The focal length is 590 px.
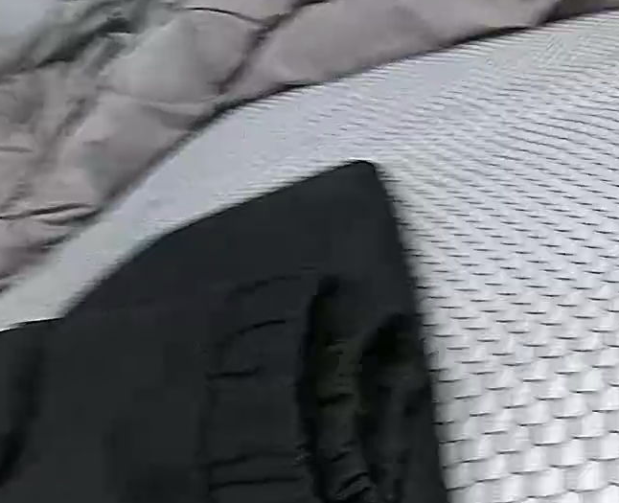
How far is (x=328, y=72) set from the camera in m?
0.52

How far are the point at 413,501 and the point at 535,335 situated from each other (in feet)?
0.21

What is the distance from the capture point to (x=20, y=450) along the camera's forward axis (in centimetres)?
19.8

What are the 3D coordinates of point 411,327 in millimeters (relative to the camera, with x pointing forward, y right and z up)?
(183, 32, -23)

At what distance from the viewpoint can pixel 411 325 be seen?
7.21 inches

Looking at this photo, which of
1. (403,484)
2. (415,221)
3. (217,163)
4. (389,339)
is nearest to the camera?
(403,484)

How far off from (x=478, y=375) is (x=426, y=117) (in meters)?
0.22

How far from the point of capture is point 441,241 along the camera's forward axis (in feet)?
0.75

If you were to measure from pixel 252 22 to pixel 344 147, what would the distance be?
0.28 meters

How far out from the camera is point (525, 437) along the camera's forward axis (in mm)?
138

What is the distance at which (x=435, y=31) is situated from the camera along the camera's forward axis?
45.5 centimetres

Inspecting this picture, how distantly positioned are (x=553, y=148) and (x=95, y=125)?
1.567 feet

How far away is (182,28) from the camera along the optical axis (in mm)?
587

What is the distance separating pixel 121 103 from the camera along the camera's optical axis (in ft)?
1.92

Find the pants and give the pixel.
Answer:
(126, 492)

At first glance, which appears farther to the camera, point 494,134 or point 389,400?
point 494,134

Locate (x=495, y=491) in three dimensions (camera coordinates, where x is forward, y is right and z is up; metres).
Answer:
(0.129, 0.045, -0.056)

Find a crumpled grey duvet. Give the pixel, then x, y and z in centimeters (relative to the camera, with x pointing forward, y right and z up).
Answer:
(220, 60), at (57.9, -8.9, 19.9)

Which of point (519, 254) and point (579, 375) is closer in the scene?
point (579, 375)
